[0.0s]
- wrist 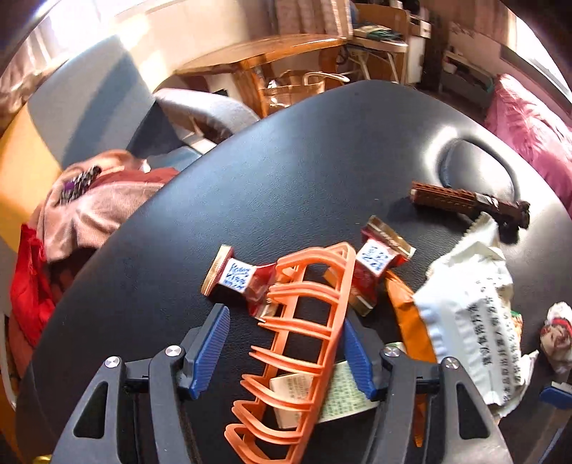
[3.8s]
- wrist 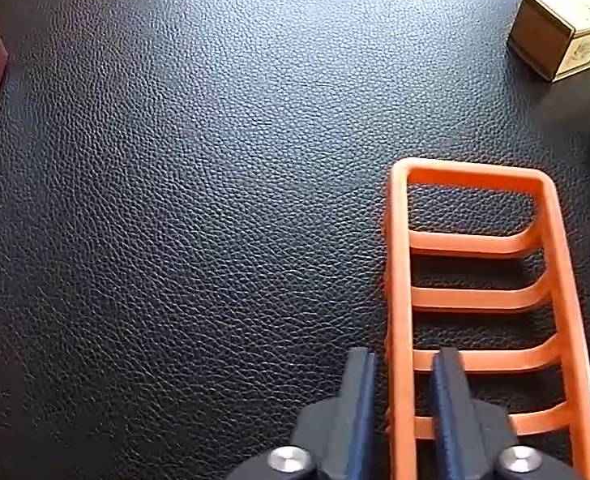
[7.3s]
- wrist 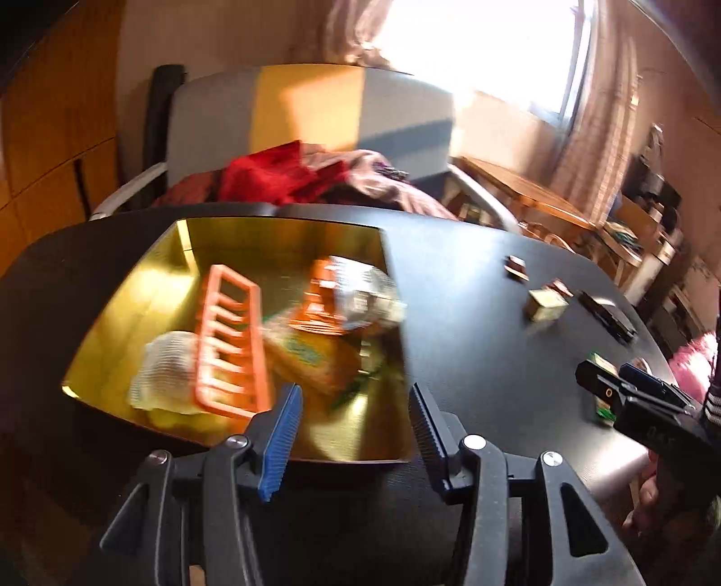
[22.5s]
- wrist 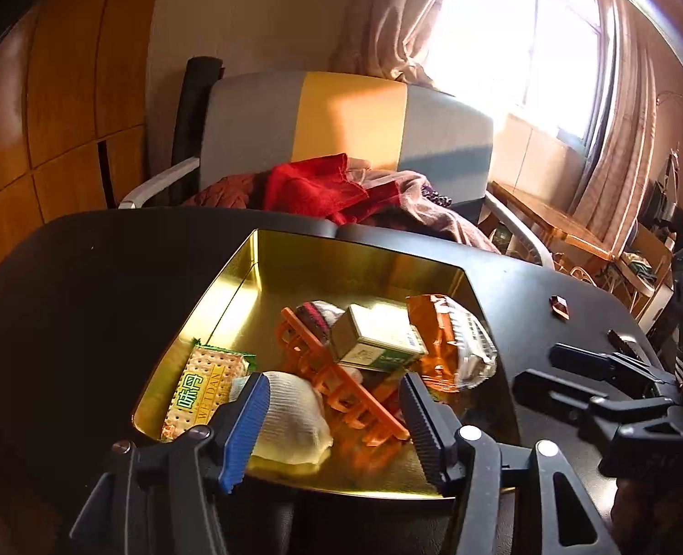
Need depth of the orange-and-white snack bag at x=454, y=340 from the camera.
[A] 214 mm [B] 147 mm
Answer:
[A] 214 mm
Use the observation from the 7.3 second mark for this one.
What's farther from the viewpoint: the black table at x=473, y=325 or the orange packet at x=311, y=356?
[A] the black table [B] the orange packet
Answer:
[A] the black table
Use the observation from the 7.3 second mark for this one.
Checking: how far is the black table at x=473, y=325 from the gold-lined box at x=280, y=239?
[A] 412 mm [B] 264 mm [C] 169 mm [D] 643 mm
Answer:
[B] 264 mm
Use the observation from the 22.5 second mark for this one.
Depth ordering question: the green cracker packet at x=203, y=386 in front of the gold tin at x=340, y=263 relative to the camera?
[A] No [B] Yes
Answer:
[B] Yes
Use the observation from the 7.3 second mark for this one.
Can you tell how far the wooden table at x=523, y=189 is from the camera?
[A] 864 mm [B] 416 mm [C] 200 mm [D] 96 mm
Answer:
[A] 864 mm
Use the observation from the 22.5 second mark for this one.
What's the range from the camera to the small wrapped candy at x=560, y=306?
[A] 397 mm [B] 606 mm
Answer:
[A] 397 mm
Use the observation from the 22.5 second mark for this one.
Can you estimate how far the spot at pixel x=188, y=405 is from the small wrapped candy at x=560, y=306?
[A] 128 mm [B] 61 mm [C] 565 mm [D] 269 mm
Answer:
[C] 565 mm
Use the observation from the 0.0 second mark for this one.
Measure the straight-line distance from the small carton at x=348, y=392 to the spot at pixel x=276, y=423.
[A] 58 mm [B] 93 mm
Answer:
[A] 58 mm
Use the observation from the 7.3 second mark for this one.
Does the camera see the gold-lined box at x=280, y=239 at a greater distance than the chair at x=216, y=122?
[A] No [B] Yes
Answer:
[A] No
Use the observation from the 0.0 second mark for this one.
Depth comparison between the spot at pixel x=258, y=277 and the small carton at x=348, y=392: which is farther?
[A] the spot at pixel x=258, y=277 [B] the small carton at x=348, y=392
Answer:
[A] the spot at pixel x=258, y=277
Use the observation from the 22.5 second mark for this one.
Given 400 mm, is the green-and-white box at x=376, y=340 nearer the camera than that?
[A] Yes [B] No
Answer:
[A] Yes
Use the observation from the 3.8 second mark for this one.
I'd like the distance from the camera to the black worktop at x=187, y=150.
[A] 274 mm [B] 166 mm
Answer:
[B] 166 mm
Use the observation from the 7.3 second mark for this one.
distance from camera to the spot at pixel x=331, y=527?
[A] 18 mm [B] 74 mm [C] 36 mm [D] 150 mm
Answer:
[D] 150 mm
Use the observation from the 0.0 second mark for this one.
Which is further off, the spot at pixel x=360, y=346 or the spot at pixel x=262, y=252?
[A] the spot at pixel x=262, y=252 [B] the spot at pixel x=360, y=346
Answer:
[A] the spot at pixel x=262, y=252
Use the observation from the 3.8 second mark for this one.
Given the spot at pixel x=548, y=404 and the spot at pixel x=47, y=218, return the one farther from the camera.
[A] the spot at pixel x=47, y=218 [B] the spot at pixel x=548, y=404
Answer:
[A] the spot at pixel x=47, y=218
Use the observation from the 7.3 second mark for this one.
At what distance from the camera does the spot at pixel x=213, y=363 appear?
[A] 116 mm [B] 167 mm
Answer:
[B] 167 mm
